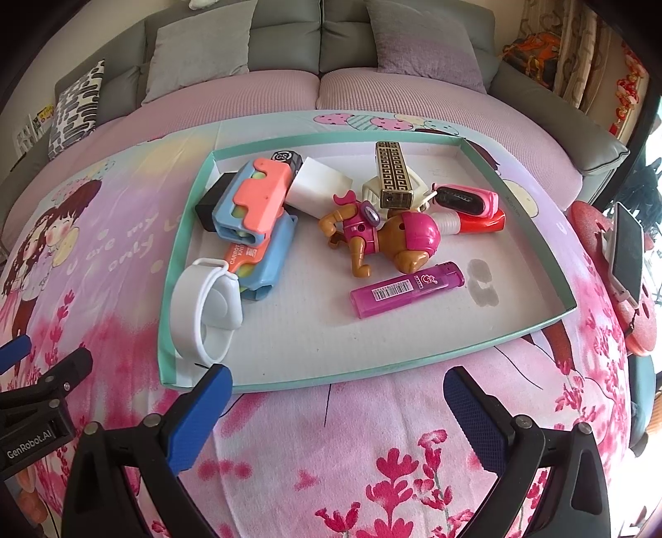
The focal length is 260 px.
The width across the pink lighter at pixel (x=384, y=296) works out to 0.7 in.
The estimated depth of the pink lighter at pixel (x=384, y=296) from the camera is 6.2 in.
